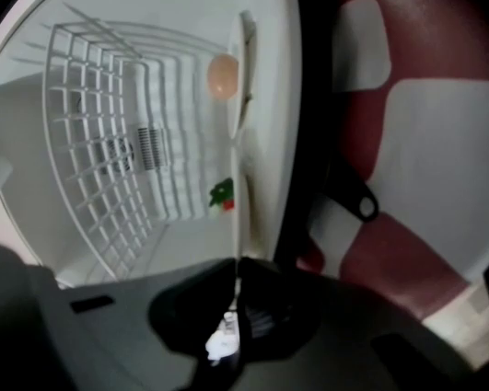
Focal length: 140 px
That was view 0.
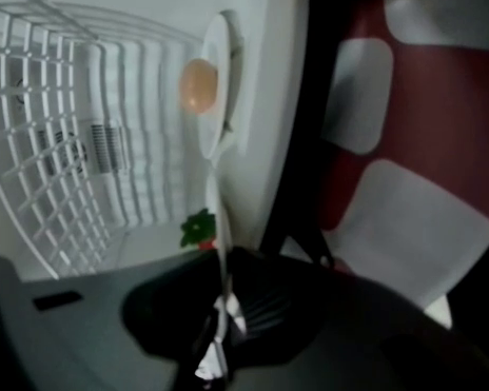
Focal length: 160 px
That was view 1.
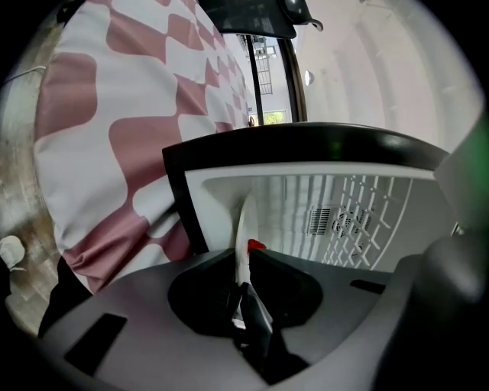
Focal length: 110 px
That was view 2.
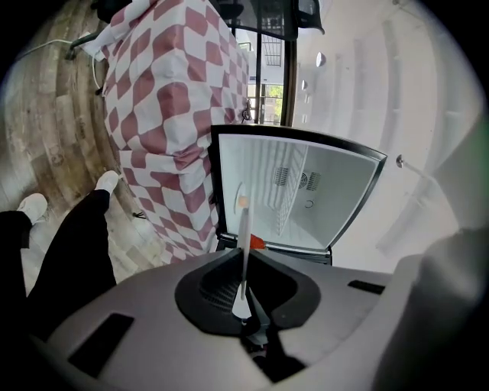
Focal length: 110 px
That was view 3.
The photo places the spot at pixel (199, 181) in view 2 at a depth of 8.3 centimeters.
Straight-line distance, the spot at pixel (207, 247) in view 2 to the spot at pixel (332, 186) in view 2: 29.0 centimeters.
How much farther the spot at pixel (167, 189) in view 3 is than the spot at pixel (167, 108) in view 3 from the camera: 10.9 centimeters.
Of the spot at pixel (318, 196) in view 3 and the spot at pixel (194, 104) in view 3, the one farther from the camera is the spot at pixel (318, 196) in view 3.
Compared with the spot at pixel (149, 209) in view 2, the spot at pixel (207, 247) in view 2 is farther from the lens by 4.0 centimeters.
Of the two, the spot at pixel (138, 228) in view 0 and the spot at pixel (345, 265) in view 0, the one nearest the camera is the spot at pixel (345, 265) in view 0.
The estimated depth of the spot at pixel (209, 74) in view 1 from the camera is 12.2 centimeters.
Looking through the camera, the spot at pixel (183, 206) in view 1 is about 32.1 centimeters away.
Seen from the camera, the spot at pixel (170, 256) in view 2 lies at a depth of 10.6 centimeters.
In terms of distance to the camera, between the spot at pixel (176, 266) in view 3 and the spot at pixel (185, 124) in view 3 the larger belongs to the spot at pixel (185, 124) in view 3.
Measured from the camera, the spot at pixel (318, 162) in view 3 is 41.4 centimeters away.
